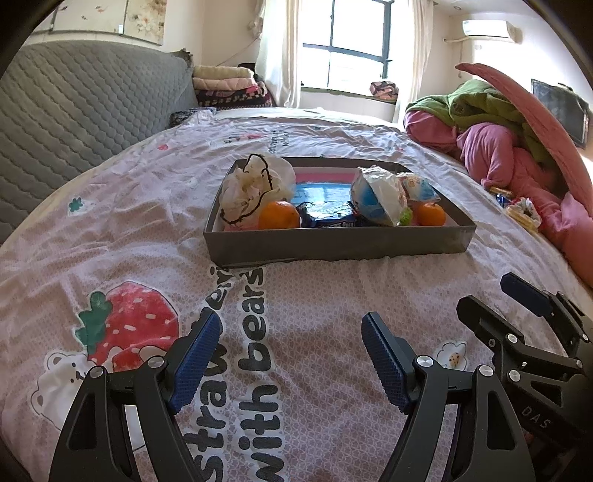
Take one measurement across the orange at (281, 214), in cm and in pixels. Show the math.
Actual span ≈ 3.7 cm
Endpoints: (258, 216), (299, 214)
Span in the image = sqrt((299 - 258)^2 + (216 - 214)^2) = 41 px
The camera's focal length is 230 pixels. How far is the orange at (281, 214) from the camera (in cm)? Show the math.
Depth = focal length * actual span / span in the image = 230 * 3.7 / 41 = 20.8 cm
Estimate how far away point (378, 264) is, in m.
0.20
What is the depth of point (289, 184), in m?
0.24
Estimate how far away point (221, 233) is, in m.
0.18
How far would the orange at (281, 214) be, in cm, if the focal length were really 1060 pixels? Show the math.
Depth = focal length * actual span / span in the image = 1060 * 3.7 / 41 = 95.7 cm
